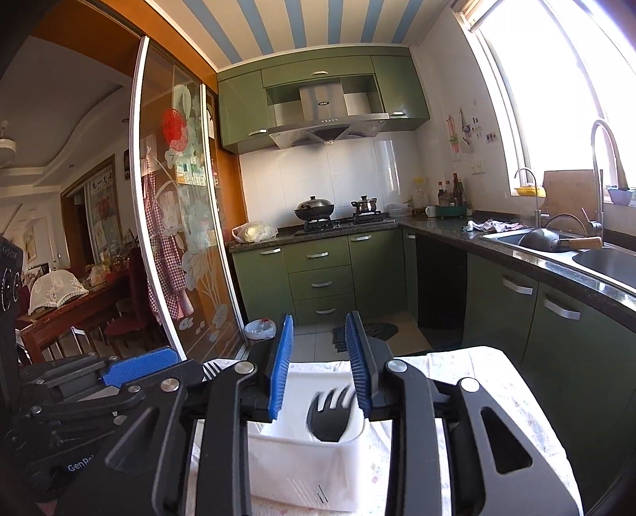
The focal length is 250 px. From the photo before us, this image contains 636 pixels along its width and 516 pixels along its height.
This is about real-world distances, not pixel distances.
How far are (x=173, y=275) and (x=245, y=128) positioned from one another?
4.370ft

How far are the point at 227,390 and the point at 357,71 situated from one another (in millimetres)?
2235

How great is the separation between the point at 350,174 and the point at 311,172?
1.176 ft

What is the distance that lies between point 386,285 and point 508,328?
1.238m

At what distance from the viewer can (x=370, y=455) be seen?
0.213 m

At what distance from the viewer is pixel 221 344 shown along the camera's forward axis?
1447 millimetres

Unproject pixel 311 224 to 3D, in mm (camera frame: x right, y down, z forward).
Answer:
(-33, -307, 1959)

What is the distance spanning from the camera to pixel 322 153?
6.912 feet

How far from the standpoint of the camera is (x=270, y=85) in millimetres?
1614

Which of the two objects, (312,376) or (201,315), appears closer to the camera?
(312,376)

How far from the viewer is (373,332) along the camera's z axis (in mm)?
1767

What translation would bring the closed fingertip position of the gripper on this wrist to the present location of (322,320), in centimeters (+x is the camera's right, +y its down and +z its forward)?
(5.1, 42.3, 176.5)

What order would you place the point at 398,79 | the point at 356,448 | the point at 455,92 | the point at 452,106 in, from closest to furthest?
the point at 356,448
the point at 455,92
the point at 452,106
the point at 398,79

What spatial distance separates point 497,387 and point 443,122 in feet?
6.487

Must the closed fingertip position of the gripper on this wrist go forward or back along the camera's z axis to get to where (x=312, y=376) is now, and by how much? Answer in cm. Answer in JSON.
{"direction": "forward", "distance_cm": 3.5}

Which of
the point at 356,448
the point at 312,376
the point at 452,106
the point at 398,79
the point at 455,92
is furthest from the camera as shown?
the point at 398,79

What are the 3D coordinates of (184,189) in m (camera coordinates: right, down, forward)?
(-0.775, -0.428, 1.249)

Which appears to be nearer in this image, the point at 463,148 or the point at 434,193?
the point at 463,148

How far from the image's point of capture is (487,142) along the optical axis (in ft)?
3.663

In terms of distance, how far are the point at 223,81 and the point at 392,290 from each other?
2290 mm

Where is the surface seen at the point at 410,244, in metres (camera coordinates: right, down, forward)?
(0.623, -0.118, 1.527)

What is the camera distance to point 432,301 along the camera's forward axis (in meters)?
1.267

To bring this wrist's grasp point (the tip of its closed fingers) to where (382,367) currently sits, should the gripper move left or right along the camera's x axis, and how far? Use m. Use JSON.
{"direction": "right", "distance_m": 0.023}

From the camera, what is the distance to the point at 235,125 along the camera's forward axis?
1718 millimetres

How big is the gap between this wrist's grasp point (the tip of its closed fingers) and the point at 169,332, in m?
1.092

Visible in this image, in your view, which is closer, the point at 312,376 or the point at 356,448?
the point at 356,448

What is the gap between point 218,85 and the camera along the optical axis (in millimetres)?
1611
